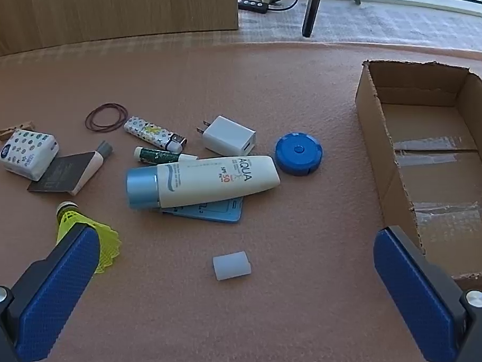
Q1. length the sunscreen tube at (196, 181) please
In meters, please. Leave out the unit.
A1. 0.142

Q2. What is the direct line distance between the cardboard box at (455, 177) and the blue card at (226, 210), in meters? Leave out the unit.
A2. 0.258

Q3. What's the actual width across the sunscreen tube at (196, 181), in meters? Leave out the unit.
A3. 0.040

